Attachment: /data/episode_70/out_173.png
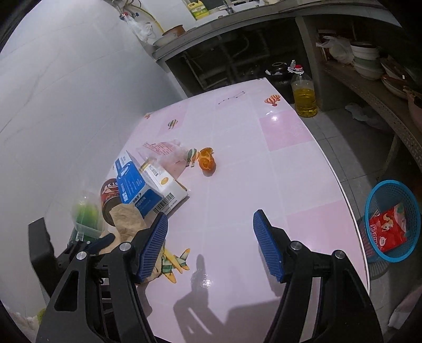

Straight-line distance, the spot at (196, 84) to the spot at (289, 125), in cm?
145.0 centimeters

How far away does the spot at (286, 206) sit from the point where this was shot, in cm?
16.2 centimeters

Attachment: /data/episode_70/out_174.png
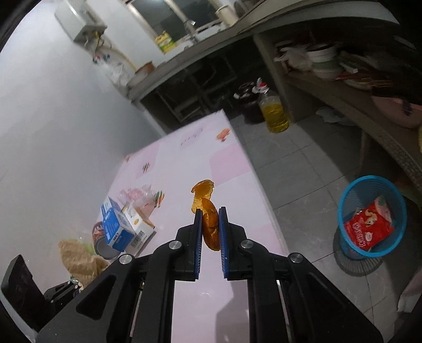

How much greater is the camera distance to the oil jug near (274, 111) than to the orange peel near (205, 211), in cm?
83.0 centimeters

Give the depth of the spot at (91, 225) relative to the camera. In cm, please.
49.0 centimeters

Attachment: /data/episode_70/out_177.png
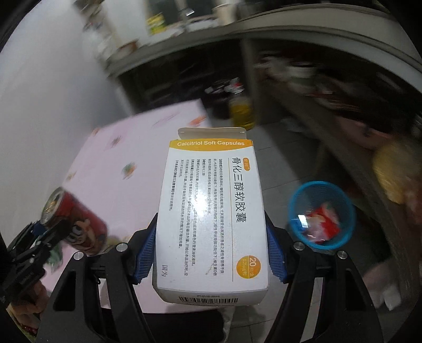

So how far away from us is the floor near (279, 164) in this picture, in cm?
87.4 centimeters

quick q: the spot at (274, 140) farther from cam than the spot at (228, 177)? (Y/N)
Y

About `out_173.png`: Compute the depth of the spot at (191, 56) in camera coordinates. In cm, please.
125.0 centimeters

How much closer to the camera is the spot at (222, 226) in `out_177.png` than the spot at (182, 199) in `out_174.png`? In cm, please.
21.0 centimeters

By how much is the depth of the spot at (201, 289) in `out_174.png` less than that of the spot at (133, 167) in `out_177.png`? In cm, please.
19.3 centimeters

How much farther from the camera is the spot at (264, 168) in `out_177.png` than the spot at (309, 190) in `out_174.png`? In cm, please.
23.3 centimeters

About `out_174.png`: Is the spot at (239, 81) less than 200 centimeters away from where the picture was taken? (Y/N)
Y

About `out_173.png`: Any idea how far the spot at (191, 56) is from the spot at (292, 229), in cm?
164.6 centimeters

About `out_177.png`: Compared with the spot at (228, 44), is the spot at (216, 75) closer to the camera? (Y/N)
N

